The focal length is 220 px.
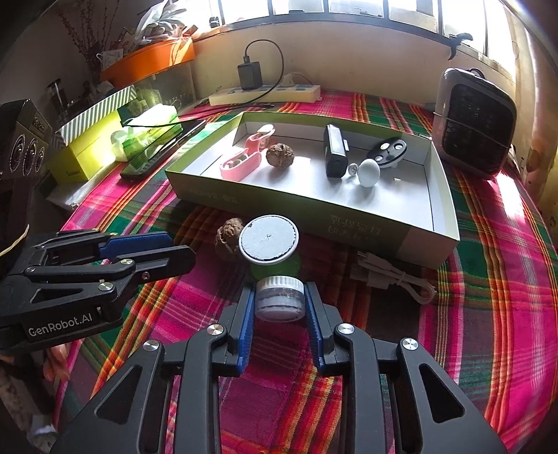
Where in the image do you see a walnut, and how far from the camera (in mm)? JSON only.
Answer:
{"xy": [228, 238], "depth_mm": 130}

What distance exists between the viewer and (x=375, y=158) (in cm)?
19.7

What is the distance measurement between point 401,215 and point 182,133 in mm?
348

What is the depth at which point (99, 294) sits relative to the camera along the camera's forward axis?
6.1 centimetres

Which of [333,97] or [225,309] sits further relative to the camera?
[333,97]

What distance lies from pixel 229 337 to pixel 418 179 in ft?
0.73

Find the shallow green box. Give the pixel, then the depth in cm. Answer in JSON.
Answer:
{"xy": [314, 210], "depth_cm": 13.4}

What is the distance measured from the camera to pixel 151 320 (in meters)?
0.12

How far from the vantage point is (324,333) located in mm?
76

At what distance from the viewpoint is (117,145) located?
272 mm

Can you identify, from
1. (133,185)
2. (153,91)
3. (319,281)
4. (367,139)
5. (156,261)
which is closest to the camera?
(156,261)

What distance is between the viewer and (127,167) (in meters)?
0.27

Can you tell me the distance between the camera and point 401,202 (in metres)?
0.17

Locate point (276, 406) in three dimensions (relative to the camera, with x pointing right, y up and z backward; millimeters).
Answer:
(-1, -91, -87)

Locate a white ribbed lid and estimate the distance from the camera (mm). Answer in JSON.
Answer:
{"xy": [280, 283], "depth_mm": 107}

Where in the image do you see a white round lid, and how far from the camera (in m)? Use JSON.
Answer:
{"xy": [269, 238], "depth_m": 0.119}

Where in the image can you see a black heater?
[474, 122]

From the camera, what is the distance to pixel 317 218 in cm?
13.9

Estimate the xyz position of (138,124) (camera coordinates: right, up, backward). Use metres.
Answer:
(-0.250, 0.198, -0.290)

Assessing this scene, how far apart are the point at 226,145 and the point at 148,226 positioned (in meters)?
0.14

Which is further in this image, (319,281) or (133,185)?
(133,185)

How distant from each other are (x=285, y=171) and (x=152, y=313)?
0.573 feet
